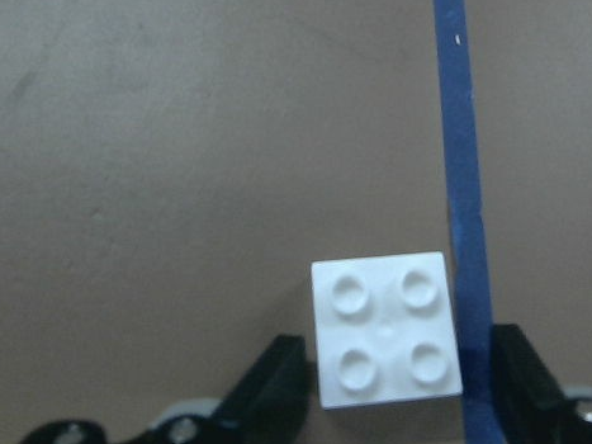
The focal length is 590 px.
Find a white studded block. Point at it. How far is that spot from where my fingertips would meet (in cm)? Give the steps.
Where the fingertips would meet: pixel (390, 359), depth: about 16.0 cm
White studded block: pixel (383, 311), depth: about 13.5 cm
Ahead = object depth - fingertip depth = 13.5 - 16.0 = -2.5 cm
Right of the fingertips: about -0.4 cm
Down from the fingertips: about -2.0 cm
Straight-line distance = sqrt(ahead^2 + right^2 + down^2) = sqrt((-2.5)^2 + (-0.4)^2 + (-2.0)^2) = 3.2 cm
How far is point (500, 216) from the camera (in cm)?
16.7
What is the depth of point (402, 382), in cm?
13.0
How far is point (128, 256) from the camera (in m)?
0.15
